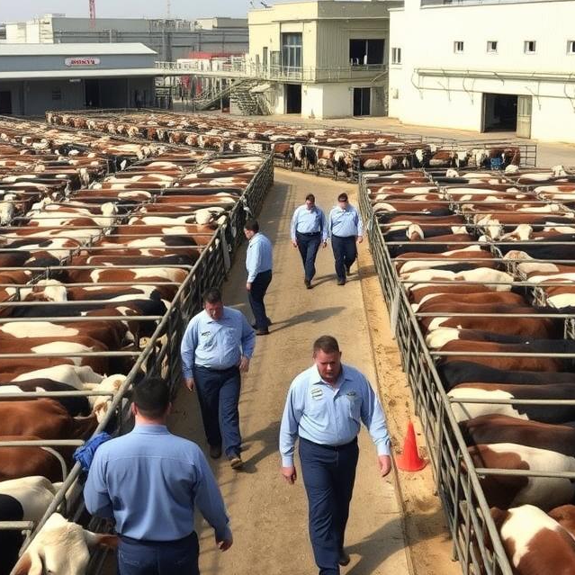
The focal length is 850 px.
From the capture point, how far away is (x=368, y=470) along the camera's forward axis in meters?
7.83

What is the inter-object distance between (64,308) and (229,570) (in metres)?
4.78

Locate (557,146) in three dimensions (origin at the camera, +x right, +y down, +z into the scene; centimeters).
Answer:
(1189, -623, 3724)

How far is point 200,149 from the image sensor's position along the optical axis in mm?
32046

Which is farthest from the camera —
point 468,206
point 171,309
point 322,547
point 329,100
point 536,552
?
point 329,100

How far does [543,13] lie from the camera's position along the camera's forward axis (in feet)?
124

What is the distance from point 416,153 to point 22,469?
23020 mm

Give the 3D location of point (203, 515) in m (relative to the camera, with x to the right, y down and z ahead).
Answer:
(-0.47, 1.27, 4.86)

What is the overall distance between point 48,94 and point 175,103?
13697 millimetres

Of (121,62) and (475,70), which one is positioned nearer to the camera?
(475,70)

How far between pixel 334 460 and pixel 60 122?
43083 millimetres

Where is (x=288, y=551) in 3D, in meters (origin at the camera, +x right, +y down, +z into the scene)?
(0.01, 1.99, 6.57)

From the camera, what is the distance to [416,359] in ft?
28.8

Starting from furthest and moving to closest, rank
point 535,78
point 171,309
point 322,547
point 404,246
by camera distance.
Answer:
point 535,78 → point 404,246 → point 171,309 → point 322,547

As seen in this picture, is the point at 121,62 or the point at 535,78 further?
the point at 121,62

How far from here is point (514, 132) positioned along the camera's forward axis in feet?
139

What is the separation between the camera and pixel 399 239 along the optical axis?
1447 centimetres

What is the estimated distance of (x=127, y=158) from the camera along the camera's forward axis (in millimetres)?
27176

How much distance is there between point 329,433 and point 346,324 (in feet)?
22.0

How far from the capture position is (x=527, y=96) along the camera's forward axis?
39.4 meters

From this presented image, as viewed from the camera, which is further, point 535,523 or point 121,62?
point 121,62

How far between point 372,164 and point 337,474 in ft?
72.0

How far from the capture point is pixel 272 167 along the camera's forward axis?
26581 millimetres
